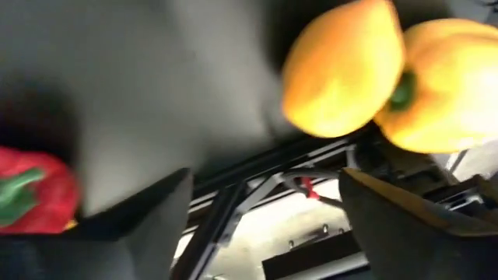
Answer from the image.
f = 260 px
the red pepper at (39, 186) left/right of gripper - left
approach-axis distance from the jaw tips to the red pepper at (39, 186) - 44 millimeters
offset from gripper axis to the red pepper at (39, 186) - left 144 millimeters, then down 28 millimeters
